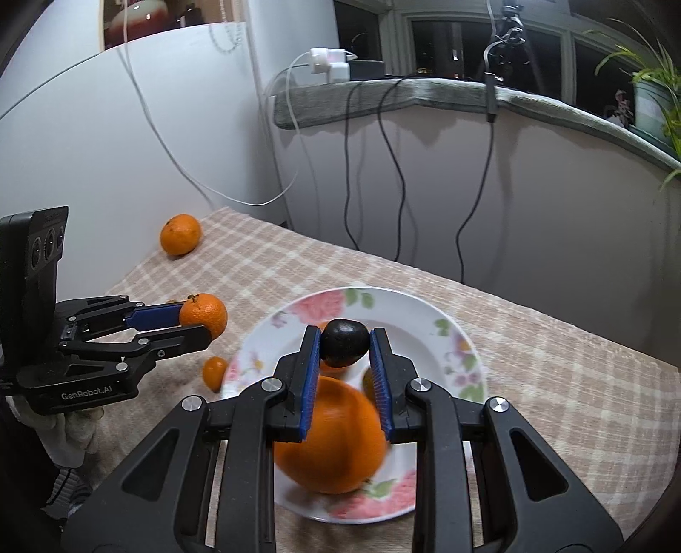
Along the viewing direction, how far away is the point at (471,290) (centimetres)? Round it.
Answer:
The point at (471,290) has a depth from the camera of 24 centimetres.
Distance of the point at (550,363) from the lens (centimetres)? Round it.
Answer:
From where the picture was taken, the point at (550,363) is about 16 centimetres away.
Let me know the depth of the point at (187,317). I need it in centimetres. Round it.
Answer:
Seen from the camera, the point at (187,317) lies at a depth of 16 centimetres.
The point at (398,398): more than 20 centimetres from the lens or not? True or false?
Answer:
False.
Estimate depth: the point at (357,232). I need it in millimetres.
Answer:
The camera is separated from the point at (357,232) by 541 millimetres.
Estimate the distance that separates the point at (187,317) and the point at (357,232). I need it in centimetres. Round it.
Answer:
The straight-line distance between the point at (187,317) and the point at (357,232) is 42 centimetres.
